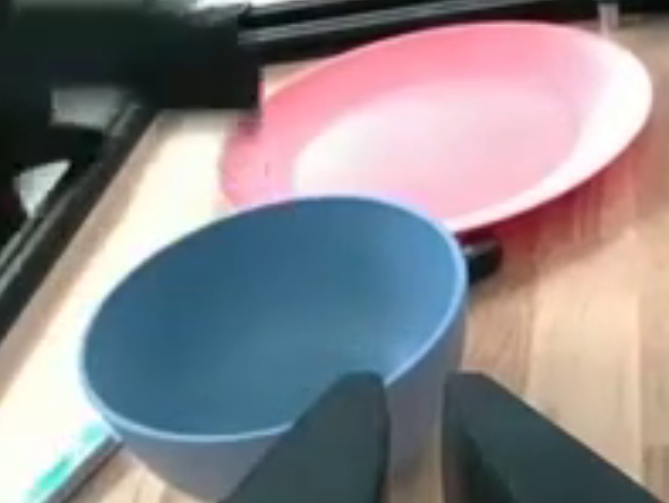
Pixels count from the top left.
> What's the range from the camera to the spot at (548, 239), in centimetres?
I'd estimate 53.7 centimeters.
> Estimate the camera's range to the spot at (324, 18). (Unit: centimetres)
I'd say 80.8 centimeters.
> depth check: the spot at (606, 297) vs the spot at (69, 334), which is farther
It would be the spot at (69, 334).
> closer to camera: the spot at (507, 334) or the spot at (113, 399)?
It looks like the spot at (113, 399) is nearer.
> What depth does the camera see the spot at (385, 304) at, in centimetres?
46.5 centimeters from the camera.
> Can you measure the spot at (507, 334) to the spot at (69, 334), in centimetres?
Roughly 22.8 centimeters.
